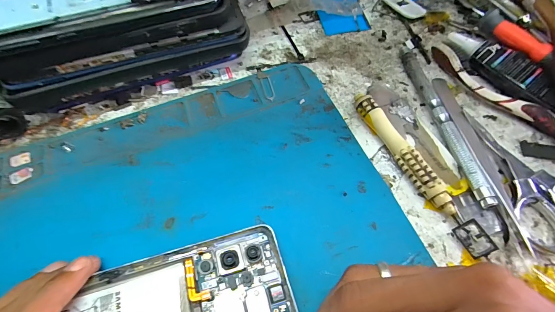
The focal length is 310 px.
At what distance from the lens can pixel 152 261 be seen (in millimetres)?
165

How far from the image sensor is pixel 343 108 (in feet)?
0.74

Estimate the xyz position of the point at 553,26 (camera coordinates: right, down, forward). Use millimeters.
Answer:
(191, -90, 226)

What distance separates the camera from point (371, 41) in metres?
0.26

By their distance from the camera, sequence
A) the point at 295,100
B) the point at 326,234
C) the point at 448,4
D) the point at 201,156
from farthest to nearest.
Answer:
the point at 448,4, the point at 295,100, the point at 201,156, the point at 326,234

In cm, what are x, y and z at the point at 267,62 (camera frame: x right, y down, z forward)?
(-0.9, -7.6, 24.9)

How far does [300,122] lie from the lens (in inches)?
8.56

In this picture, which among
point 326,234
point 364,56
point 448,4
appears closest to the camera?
point 326,234

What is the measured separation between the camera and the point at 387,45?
0.26 meters

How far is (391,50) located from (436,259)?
161 mm

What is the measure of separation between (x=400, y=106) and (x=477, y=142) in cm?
5.1

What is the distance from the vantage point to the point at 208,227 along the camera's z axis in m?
0.18

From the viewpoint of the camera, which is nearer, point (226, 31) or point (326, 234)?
point (326, 234)

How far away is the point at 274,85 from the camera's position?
0.23 metres

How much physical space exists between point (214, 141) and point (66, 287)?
11.4cm

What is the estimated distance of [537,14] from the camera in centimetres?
23.6

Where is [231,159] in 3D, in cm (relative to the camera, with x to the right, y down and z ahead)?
(-3.1, 0.2, 20.1)

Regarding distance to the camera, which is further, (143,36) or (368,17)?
(368,17)

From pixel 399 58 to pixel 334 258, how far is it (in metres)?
0.17

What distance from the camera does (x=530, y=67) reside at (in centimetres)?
22.5

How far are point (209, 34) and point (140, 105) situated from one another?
77 millimetres

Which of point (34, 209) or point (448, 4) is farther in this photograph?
point (448, 4)

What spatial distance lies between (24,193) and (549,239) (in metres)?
0.32
